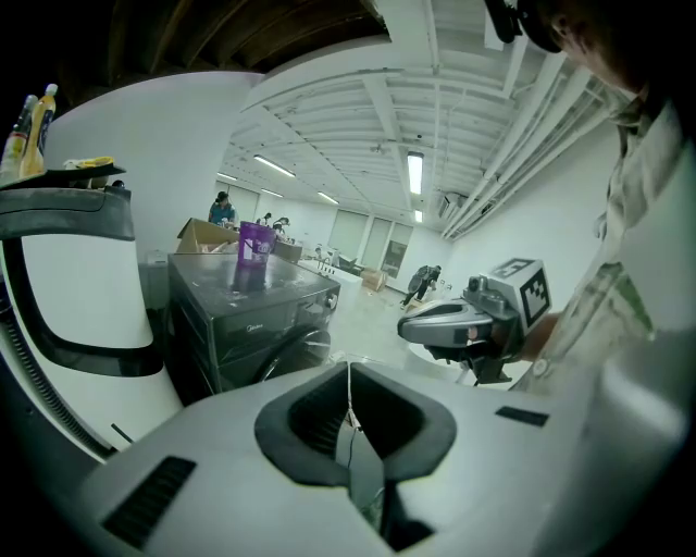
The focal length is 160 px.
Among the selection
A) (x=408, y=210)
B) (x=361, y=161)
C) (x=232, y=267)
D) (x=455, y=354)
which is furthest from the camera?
(x=408, y=210)

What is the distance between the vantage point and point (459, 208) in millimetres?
2766

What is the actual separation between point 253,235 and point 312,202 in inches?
216.03

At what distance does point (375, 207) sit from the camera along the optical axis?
4981 mm

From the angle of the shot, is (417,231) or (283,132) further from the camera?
(417,231)

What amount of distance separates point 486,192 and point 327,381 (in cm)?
282.5

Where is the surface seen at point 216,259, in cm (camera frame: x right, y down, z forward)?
(-57.1, -9.2, 61.0)

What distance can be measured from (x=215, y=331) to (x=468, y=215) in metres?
3.902

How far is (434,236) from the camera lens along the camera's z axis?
4.602m

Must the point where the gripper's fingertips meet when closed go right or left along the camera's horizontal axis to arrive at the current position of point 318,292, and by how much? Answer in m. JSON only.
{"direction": "left", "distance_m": 0.118}

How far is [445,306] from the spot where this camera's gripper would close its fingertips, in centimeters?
16.5

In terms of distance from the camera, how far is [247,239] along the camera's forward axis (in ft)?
2.076

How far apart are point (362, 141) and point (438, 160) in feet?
3.923

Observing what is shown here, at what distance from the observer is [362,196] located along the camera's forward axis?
4.996 m

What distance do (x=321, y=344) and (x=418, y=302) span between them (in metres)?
2.759

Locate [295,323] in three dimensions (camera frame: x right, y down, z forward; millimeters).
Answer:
(-177, 149, 540)

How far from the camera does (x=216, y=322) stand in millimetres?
297

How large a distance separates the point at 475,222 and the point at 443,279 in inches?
80.44

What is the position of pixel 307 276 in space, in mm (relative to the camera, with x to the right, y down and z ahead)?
(-188, -16, 765)

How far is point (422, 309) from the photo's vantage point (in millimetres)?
204

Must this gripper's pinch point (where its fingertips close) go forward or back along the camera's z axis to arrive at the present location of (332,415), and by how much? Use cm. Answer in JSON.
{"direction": "back", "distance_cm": 2.7}

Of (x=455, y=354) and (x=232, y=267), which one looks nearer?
(x=455, y=354)

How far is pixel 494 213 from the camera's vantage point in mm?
2111

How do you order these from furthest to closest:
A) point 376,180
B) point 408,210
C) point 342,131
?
1. point 408,210
2. point 376,180
3. point 342,131

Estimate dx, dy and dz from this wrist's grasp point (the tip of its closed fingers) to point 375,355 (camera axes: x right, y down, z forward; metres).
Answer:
(0.413, 1.037, 2.130)

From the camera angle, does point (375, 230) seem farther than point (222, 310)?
Yes

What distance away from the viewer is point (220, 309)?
320mm
